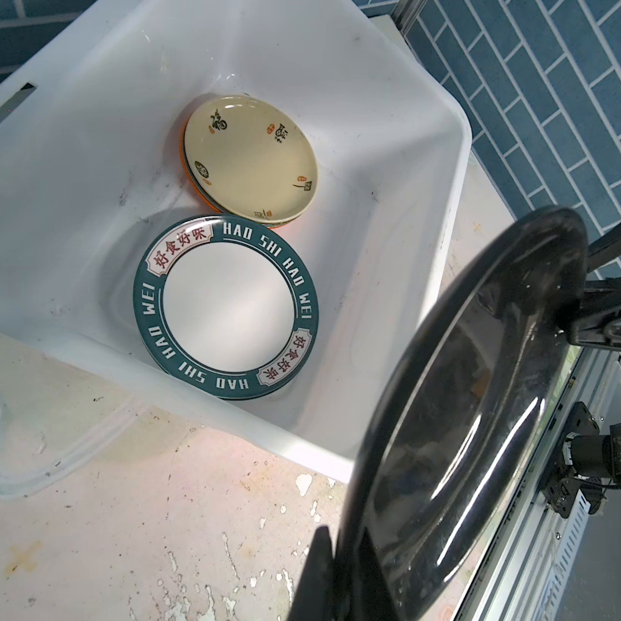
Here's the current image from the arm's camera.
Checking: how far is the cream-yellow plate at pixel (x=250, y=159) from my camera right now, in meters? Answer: 0.402m
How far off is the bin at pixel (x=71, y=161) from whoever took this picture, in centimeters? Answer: 24.0cm
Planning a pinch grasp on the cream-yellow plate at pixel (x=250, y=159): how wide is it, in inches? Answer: 5.9in
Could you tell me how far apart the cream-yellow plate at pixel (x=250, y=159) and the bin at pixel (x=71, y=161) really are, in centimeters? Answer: 19.7cm
